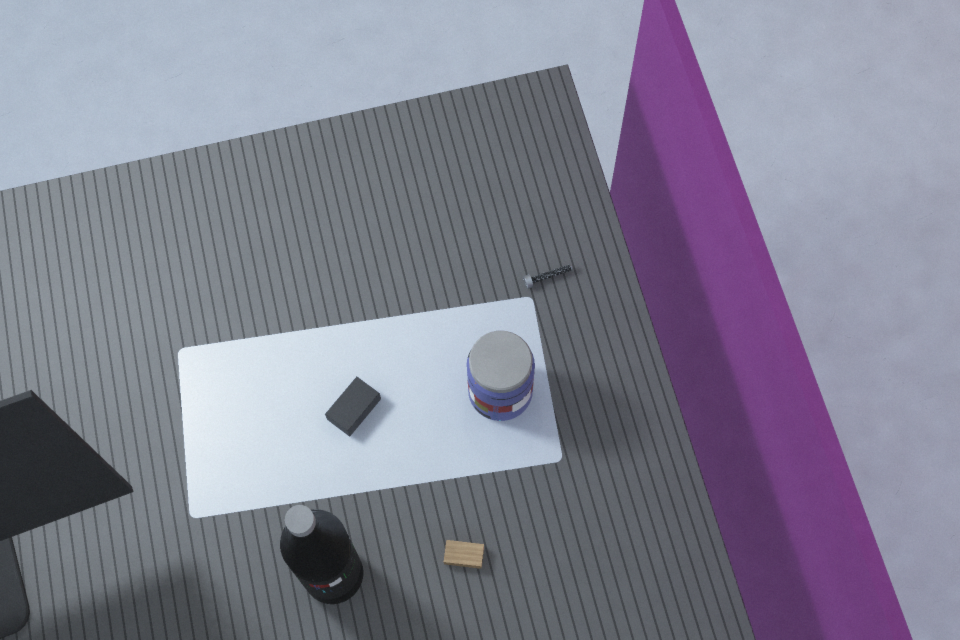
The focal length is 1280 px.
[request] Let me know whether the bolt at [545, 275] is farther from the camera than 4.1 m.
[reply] No
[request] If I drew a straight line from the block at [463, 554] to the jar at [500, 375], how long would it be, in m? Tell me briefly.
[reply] Looks like 0.23 m.
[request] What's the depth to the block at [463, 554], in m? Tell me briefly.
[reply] About 1.60 m.
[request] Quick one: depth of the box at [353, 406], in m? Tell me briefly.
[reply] Roughly 1.66 m from the viewpoint.
